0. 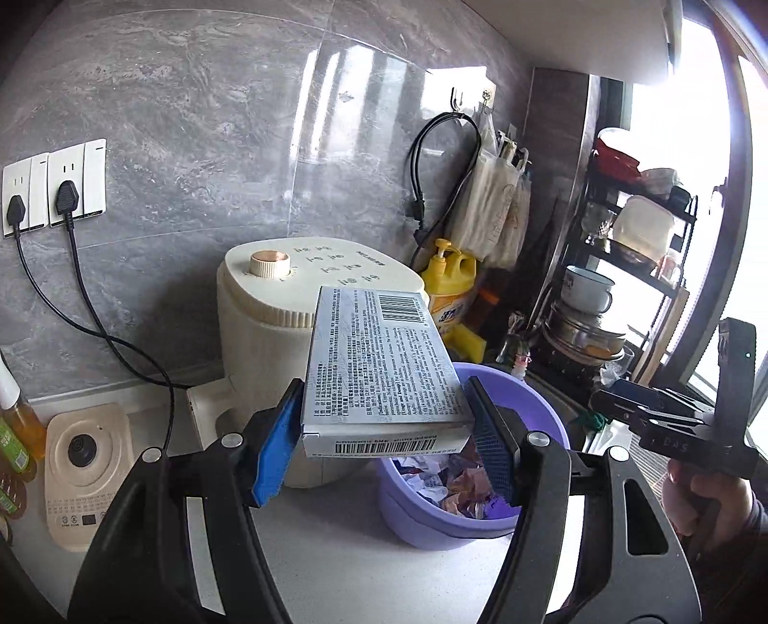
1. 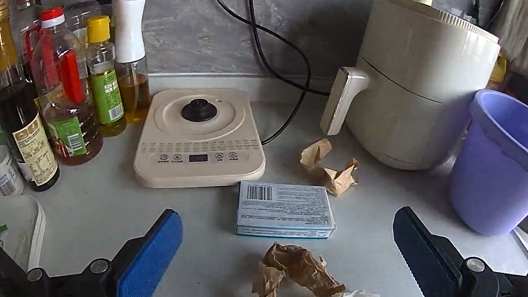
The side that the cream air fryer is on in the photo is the right.
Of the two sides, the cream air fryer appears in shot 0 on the left.
